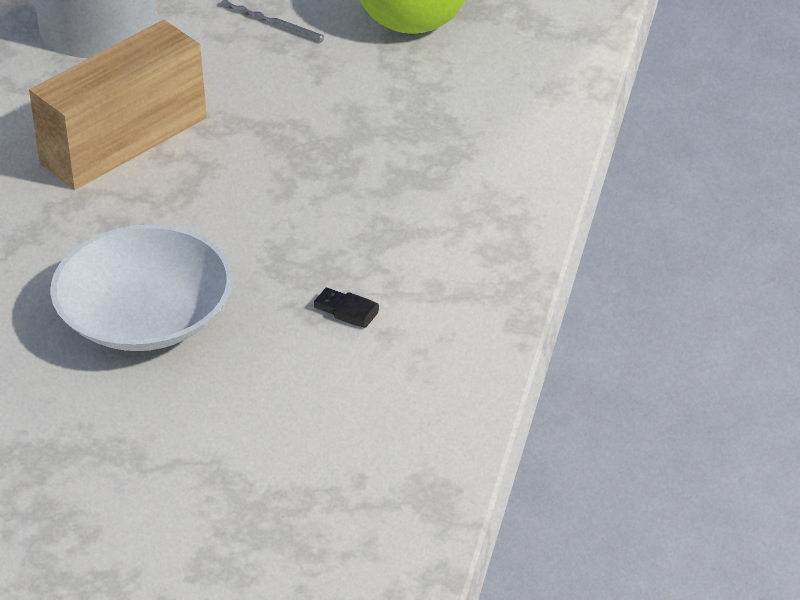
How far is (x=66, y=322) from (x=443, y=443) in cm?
19.1

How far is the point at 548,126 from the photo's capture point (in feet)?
4.841

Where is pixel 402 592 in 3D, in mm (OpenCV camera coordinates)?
(1, 128, 1230)

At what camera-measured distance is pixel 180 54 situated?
145.1 cm

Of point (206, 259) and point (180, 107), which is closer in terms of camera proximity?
point (206, 259)

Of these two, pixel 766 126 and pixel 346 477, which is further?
pixel 766 126

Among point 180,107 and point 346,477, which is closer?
point 346,477

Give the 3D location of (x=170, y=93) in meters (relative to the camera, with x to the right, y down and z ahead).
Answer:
(-0.119, -0.107, 1.460)

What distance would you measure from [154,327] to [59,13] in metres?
0.240

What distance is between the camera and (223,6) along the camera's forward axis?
1563 mm

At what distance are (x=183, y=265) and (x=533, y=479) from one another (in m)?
0.862

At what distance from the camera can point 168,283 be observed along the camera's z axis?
1.383 m

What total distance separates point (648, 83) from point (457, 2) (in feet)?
3.568

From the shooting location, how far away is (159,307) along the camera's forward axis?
4.495 feet

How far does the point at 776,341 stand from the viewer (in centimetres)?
231.8

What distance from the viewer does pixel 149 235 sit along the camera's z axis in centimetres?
138.8

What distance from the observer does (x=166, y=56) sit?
1450 mm
